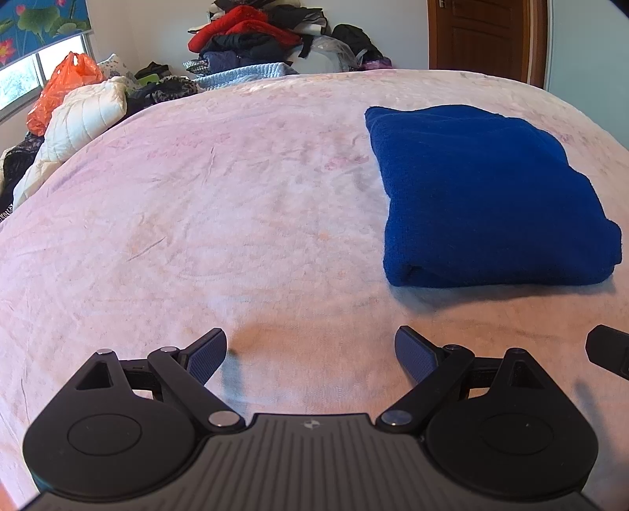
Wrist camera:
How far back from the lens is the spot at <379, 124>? The camera is 0.261 m from the spot at <379, 124>.
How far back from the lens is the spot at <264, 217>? The camera is 0.241 m from the spot at <264, 217>.
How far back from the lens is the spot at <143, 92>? The camera is 0.705 m from the spot at <143, 92>.
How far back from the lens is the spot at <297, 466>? The camera is 0.044 m from the spot at <297, 466>.
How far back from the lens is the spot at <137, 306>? The camera is 0.188 m from the spot at <137, 306>.
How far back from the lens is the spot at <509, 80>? The camera is 0.537 m from the spot at <509, 80>.
